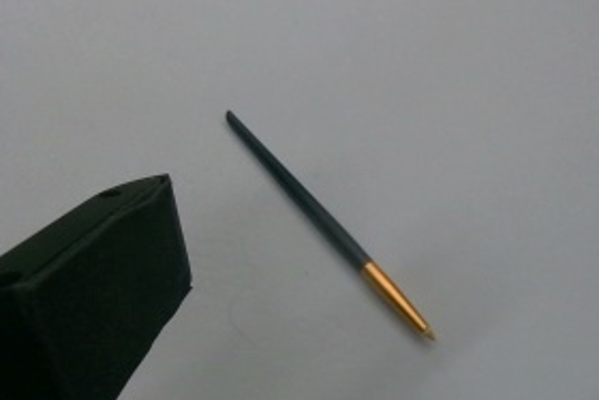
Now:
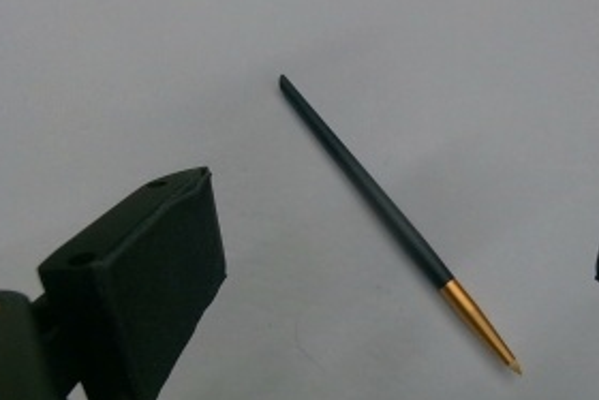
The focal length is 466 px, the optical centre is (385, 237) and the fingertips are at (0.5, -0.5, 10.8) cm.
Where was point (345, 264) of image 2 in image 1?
[277, 255]
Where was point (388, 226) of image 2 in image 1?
[317, 225]
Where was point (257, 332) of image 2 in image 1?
[193, 313]
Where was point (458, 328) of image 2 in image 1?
[378, 304]
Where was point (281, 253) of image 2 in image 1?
[220, 247]
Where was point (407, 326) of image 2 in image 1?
[331, 304]
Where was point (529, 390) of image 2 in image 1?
[445, 356]
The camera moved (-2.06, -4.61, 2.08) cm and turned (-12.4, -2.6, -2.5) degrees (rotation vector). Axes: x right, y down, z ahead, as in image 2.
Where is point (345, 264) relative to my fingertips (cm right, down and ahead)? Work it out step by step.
Same point in image 1: (277, 255)
Lens distortion: small
Corrected for the turn = (277, 255) rotated by (12.4, 2.6, 2.5) degrees = (299, 149)
Disparity in y = 149 − 264 = -115 px
Pixels from centre = 149 − 237 = -88 px
Depth = (focal length × move down − pixels from centre × move ahead) ÷ disparity = (466 × (-4.61) − (-88) × 2.08) ÷ (-115) = (-2148.26 − (-183.04)) ÷ (-115) = -1965.22 ÷ (-115) = 17.1 cm
Right of the camera = (x − centre x) × depth ÷ focal length = (345 − 385) × 17.1 ÷ 466 = -1.5 cm
Down from the camera = (y − centre y) × depth ÷ focal length = (264 − 237) × 17.1 ÷ 466 = 1.0 cm
Offset = (right, down, depth) − fingertips = (-1.5, 1.0, 17.1) − (0.5, -0.5, 10.8) = (-2.0, 1.5, 6.3) cm
Between the fingers? no
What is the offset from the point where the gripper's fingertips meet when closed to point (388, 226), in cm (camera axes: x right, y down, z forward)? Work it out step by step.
Same point in image 1: (317, 225)
Lens distortion: small
Corrected for the turn = (317, 225) rotated by (12.4, 2.6, 2.5) degrees = (340, 120)
Disparity in y = 120 − 226 = -106 px
Pixels from centre = 120 − 237 = -117 px
Depth = (focal length × move down − pixels from centre × move ahead) ÷ disparity = (466 × (-4.61) − (-117) × 2.08) ÷ (-106) = (-2148.26 − (-243.36)) ÷ (-106) = -1904.9 ÷ (-106) = 18.0 cm
Right of the camera = (x − centre x) × depth ÷ focal length = (388 − 385) × 18.0 ÷ 466 = 0.1 cm
Down from the camera = (y − centre y) × depth ÷ focal length = (226 − 237) × 18.0 ÷ 466 = -0.4 cm
Offset = (right, down, depth) − fingertips = (0.1, -0.4, 18.0) − (0.5, -0.5, 10.8) = (-0.4, 0.1, 7.2) cm
Between the fingers? no
